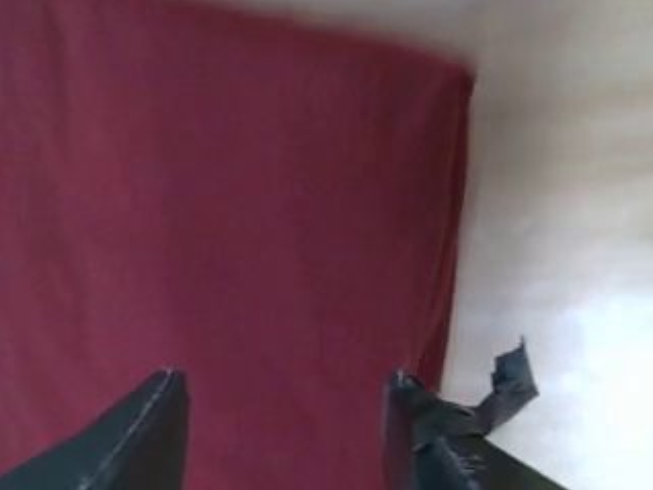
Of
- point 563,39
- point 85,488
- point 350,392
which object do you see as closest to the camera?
point 85,488

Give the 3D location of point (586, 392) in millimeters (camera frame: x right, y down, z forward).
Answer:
(65, 37, 201)

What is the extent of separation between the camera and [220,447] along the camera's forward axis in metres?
0.225

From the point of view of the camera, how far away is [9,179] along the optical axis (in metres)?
0.236

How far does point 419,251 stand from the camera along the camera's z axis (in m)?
0.197

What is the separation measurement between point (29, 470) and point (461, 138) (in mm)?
132

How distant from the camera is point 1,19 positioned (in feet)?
0.727

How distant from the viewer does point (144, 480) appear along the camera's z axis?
0.109m

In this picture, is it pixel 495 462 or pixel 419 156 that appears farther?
pixel 419 156

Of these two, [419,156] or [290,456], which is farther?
[290,456]

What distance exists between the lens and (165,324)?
0.714ft

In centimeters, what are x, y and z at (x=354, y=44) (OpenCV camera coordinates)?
(0.6, -4.7, 19.2)

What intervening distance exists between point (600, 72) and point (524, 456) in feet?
0.329

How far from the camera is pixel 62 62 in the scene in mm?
208

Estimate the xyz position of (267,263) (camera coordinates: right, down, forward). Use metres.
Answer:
(-0.014, 0.005, 0.197)

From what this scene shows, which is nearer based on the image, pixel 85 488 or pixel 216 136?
pixel 85 488

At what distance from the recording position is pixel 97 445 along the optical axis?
3.97 inches

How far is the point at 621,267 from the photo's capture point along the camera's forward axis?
0.621ft

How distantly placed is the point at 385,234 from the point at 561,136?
46 millimetres

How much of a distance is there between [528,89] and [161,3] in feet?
0.308

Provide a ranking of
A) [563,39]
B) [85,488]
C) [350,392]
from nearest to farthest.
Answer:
1. [85,488]
2. [563,39]
3. [350,392]

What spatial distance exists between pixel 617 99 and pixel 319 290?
0.080m

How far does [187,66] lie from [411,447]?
111 millimetres
